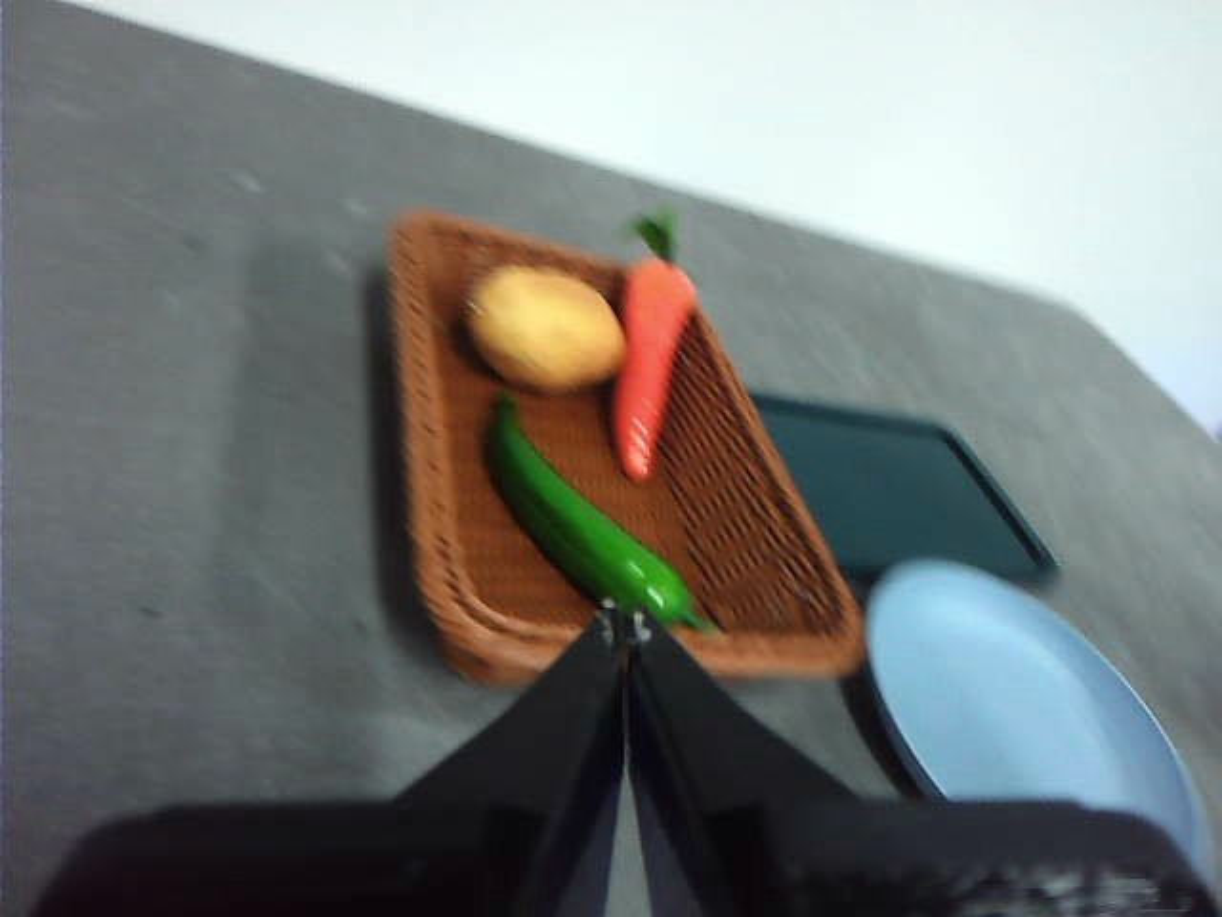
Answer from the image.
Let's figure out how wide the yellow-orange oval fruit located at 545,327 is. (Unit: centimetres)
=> 8.4 centimetres
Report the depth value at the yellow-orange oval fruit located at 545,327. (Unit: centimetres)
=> 44.1 centimetres
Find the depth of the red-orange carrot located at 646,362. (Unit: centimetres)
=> 47.5 centimetres
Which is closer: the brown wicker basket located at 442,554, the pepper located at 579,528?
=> the brown wicker basket
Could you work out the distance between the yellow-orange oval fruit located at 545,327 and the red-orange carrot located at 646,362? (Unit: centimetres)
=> 6.4 centimetres
